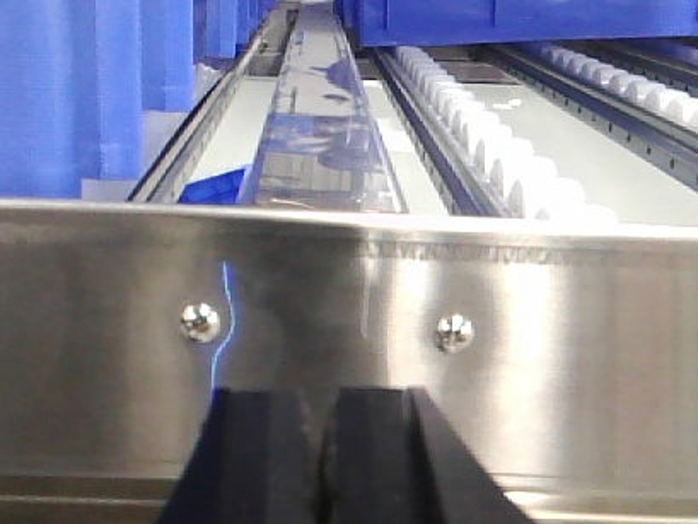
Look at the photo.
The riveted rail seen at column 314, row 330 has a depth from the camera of 0.19m.
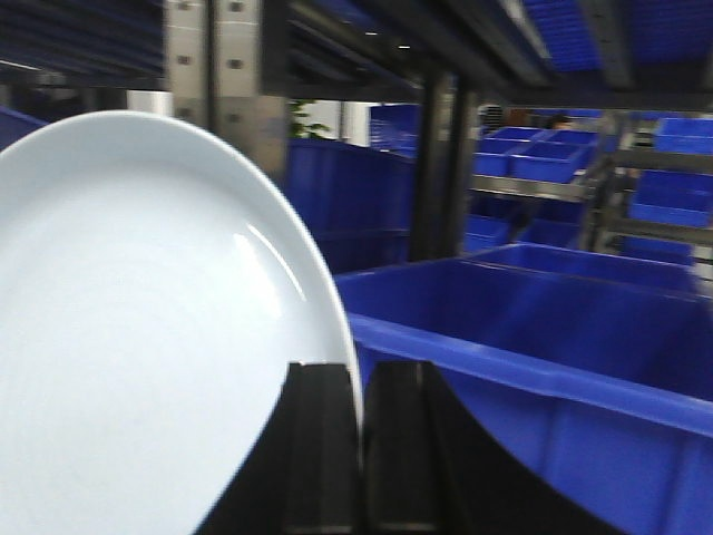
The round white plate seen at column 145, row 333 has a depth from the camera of 0.20m.
